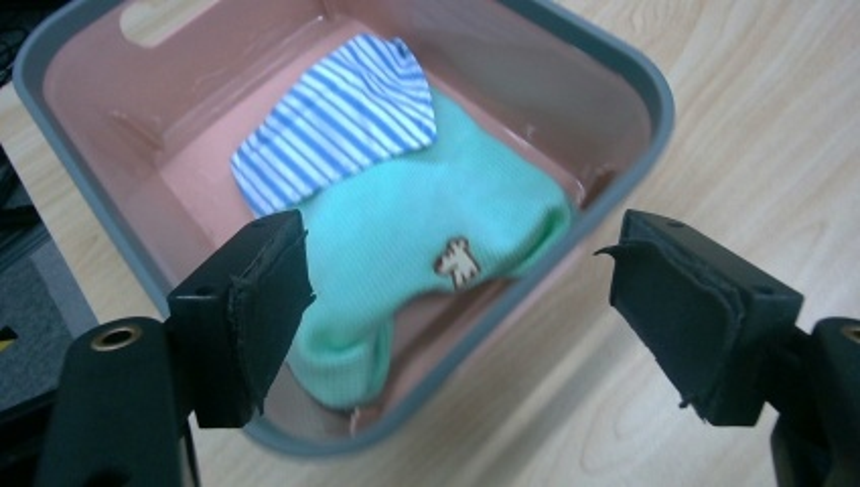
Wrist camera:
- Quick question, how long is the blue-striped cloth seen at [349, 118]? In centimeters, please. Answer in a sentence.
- The physical length of the blue-striped cloth seen at [349, 118] comes to roughly 12 centimeters.
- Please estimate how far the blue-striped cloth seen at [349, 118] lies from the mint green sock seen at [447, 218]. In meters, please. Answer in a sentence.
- Going straight from the blue-striped cloth seen at [349, 118] to the mint green sock seen at [447, 218] covers 0.08 meters.
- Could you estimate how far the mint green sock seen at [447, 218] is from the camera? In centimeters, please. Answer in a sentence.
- The estimated depth of the mint green sock seen at [447, 218] from the camera is 21 centimeters.
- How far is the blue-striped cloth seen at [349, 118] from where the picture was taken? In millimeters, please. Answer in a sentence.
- Looking through the camera, the blue-striped cloth seen at [349, 118] is about 234 millimeters away.
